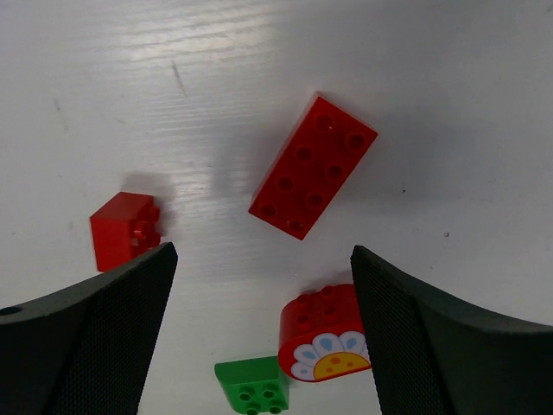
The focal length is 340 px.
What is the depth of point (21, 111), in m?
0.167
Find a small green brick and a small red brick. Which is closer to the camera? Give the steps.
Small green brick: pixel (253, 385), depth ≈ 22.0 cm
Small red brick: pixel (125, 229), depth ≈ 15.9 cm
Depths: 15.9 < 22.0
Answer: small red brick
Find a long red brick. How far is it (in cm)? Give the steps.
Pixel: (313, 166)
Endpoints: (274, 226), (347, 113)
Apparent span = √((347 − 274)² + (226 − 113)²) = 135 px
Actual span ≈ 6.2 cm
Distance from the camera = focal length × actual span ÷ apparent span = 340 × 6.2 ÷ 135 = 15.6 cm
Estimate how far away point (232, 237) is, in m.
0.192
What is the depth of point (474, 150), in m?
0.161
